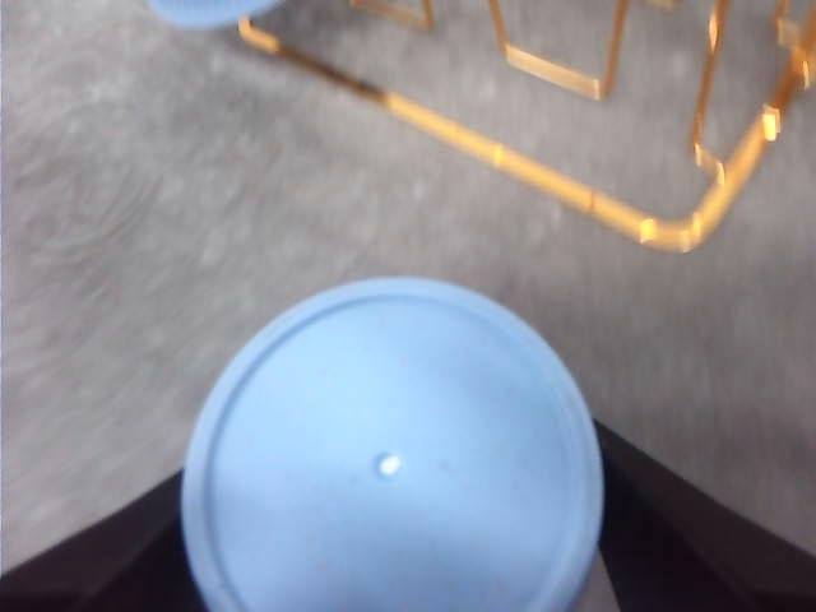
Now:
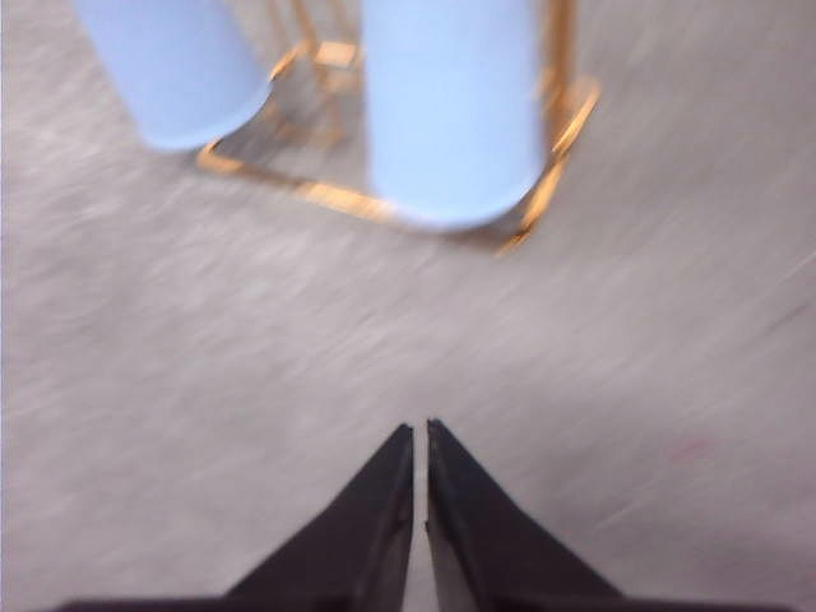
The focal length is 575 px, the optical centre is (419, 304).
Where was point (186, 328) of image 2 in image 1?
[196, 291]
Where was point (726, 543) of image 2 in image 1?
out of view
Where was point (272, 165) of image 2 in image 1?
[330, 49]
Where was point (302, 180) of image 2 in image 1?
[371, 82]
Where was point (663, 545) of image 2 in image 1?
out of view
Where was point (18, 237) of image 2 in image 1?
[11, 117]
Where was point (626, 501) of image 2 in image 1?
out of view
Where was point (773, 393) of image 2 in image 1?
out of view
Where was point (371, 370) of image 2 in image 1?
hidden
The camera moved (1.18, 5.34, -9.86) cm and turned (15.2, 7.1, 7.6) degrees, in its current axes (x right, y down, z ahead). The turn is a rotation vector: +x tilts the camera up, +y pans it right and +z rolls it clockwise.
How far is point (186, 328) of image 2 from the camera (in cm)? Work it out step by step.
Same point in image 1: (196, 291)
Lens distortion: small
Corrected for the turn = (196, 291) rotated by (-15.2, -7.1, -7.6) degrees = (110, 488)
Disparity in y = 488 − 328 = 160 px
Pixels from centre = 488 − 304 = 184 px
Depth = (focal length × move down − pixels from centre × move ahead) ÷ disparity = (575 × 5.34 − 184 × (-9.86)) ÷ 160 = (3070.5 − (-1814.24)) ÷ 160 = 4884.74 ÷ 160 = 30.5 cm
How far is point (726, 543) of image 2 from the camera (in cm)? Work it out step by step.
Same point in image 1: out of view, so can't triangulate
Depth ≈ 21.0 cm
